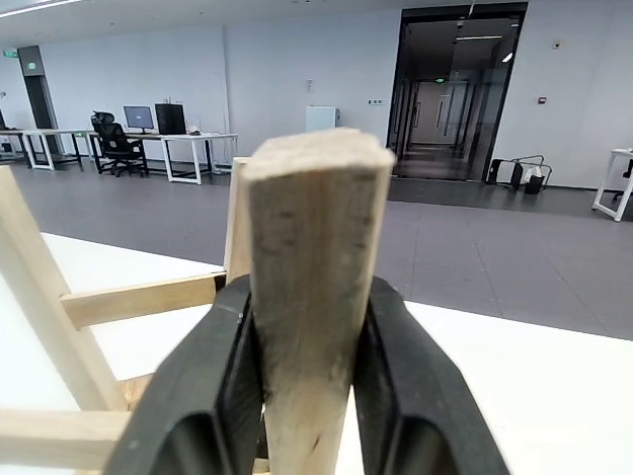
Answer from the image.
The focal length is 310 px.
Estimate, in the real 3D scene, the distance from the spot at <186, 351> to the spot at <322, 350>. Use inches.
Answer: 1
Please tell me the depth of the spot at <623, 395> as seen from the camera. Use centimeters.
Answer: 30
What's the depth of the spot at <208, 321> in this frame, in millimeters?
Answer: 66
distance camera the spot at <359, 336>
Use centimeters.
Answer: 7
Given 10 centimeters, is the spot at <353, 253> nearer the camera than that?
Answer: Yep.
